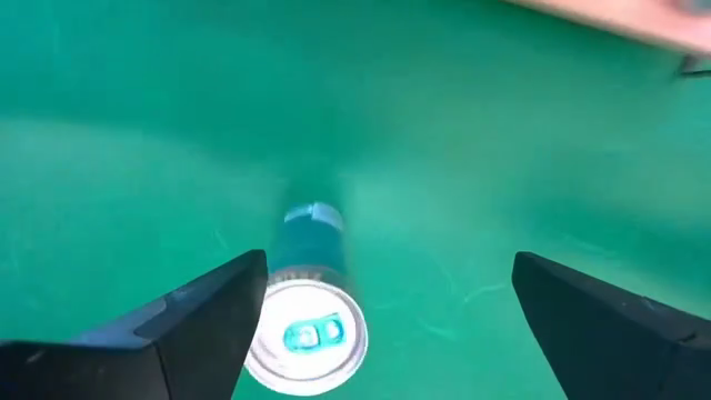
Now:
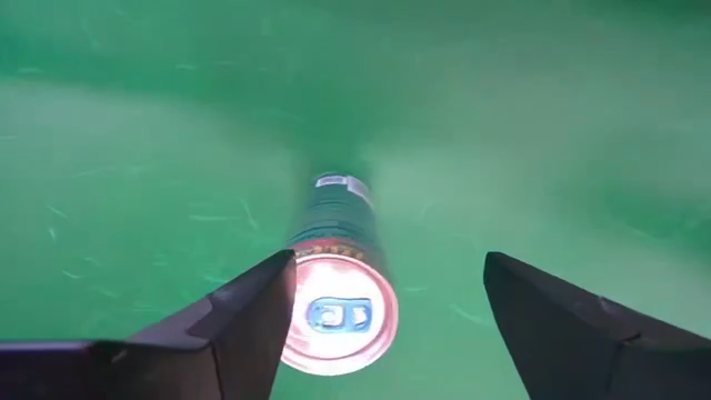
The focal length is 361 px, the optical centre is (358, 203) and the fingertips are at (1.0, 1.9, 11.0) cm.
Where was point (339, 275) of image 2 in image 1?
[312, 299]
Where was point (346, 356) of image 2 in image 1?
[322, 375]
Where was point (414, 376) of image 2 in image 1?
[390, 393]
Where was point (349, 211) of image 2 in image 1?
[318, 237]
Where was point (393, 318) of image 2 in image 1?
[364, 336]
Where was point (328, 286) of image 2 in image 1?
[302, 310]
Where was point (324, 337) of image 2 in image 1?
[302, 358]
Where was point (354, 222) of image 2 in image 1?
[324, 248]
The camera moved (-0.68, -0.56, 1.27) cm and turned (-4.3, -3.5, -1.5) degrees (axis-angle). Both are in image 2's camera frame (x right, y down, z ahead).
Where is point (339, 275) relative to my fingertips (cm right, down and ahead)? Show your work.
Match in image 1: (312, 299)
Lens distortion: small
Corrected for the turn = (312, 299) rotated by (4.3, 3.5, 1.5) degrees = (333, 269)
Disparity in x = 333 - 339 = -6 px, too small to triangulate
Depth by eye ~ 13.3 cm
Right of the camera = (x - centre x) * depth / focal length = (339 - 358) * 13.3 / 361 = -0.7 cm
Down from the camera = (y - centre y) * depth / focal length = (275 - 203) * 13.3 / 361 = 2.7 cm
From the fingertips = (right, down, depth) - fingertips = (-0.7, 2.7, 13.3) - (1.0, 1.9, 11.0) = (-1.7, 0.8, 2.3) cm
Would the fingertips close on that exact spot? no
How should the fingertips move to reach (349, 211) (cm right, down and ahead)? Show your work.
Match in image 1: (318, 237)
Lens distortion: small
Corrected for the turn = (318, 237) rotated by (4.3, 3.5, 1.5) degrees = (340, 209)
Disparity in x = 340 - 349 = -9 px, too small to triangulate
Depth by eye ~ 18.6 cm
Right of the camera = (x - centre x) * depth / focal length = (349 - 358) * 18.6 / 361 = -0.5 cm
Down from the camera = (y - centre y) * depth / focal length = (211 - 203) * 18.6 / 361 = 0.4 cm
From the fingertips = (right, down, depth) - fingertips = (-0.5, 0.4, 18.6) - (1.0, 1.9, 11.0) = (-1.5, -1.5, 7.6) cm
Would the fingertips close on that exact spot? no
